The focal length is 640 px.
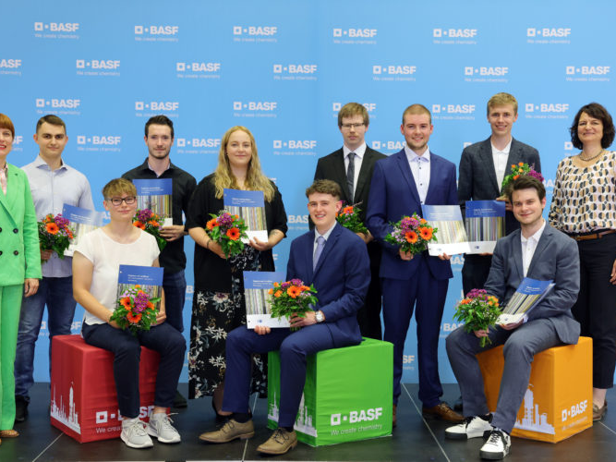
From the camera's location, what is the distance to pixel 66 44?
18.5 feet

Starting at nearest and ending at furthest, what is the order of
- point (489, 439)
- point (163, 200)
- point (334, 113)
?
1. point (489, 439)
2. point (163, 200)
3. point (334, 113)

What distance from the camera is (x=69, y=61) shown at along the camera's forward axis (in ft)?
18.6

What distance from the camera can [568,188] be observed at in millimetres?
4533

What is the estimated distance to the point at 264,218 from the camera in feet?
13.7

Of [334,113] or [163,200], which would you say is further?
[334,113]

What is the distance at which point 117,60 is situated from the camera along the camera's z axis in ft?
18.6

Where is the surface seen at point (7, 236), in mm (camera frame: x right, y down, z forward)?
(-1785, 30, 3797)

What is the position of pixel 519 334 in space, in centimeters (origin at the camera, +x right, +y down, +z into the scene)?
(124, 61, 381)

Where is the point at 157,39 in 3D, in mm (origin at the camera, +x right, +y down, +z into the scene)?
(-1336, -1700, 5688)

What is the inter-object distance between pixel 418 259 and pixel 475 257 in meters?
0.54

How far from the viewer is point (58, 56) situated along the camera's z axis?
5649 mm

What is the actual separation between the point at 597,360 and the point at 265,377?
7.58 ft

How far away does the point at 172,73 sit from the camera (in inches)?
224

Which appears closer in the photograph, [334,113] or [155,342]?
[155,342]

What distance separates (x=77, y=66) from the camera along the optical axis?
18.6 feet

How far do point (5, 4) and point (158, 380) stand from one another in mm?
3805

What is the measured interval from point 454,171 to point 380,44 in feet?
5.97

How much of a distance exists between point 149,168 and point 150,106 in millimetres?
1311

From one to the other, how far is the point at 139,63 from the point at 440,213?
3.08m

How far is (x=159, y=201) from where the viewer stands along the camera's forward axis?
14.3 ft

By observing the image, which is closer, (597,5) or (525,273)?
(525,273)

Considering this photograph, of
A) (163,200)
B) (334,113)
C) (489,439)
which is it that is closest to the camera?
(489,439)
